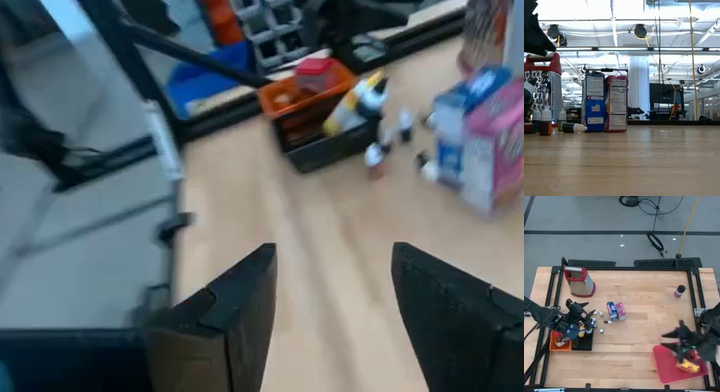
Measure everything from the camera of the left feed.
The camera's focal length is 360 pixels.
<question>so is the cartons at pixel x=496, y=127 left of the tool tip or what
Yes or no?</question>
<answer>No.</answer>
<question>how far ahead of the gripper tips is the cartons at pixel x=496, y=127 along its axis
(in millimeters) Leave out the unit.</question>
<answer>218</answer>
